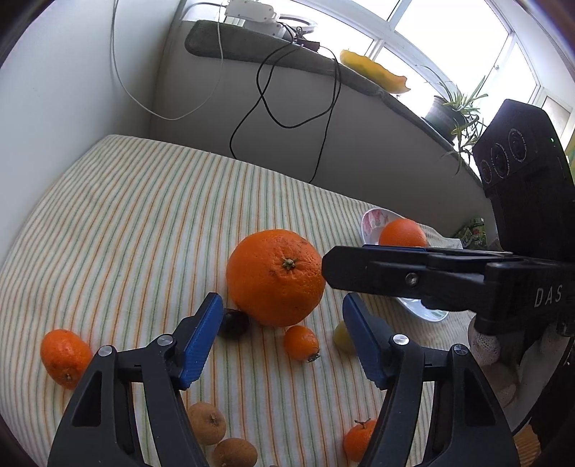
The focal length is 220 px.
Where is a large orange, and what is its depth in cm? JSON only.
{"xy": [276, 282], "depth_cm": 13.6}
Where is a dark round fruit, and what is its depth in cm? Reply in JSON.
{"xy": [234, 325], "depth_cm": 14.0}
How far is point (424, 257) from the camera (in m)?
0.08
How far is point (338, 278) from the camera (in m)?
0.09
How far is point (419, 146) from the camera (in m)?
0.48
